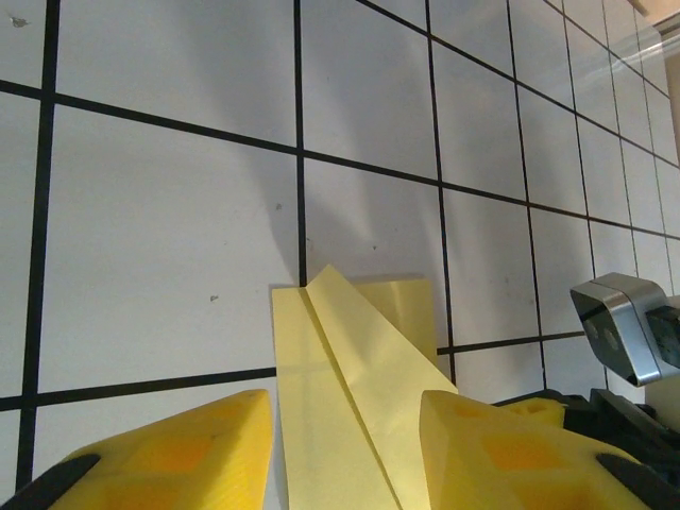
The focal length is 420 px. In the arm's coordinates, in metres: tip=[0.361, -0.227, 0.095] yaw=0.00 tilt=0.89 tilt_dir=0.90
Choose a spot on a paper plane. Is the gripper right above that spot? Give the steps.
Paper plane: pixel (361, 362)
Spot straight below the gripper: (206, 380)
Gap right in the image ≈ 0.072 m
Gap up in the image ≈ 0.005 m
Image right, in the arm's axes = (cos(yaw), sin(yaw)) = (cos(0.00), sin(0.00)) = (1.000, 0.000)
Image up, in the arm's axes = (-sin(yaw), cos(yaw)) = (0.000, 1.000)
Move = gap right × image right + gap up × image up = 0.072 × (1.000, 0.000) + 0.005 × (0.000, 1.000) = (0.072, 0.005) m
Goal = tip + move = (0.361, -0.227) + (0.072, 0.005) = (0.433, -0.222) m
Length of the move = √(0.072² + 0.005²) = 0.072 m
Lined up (within 0.02 m)? 0.072 ≥ 0.02, so no
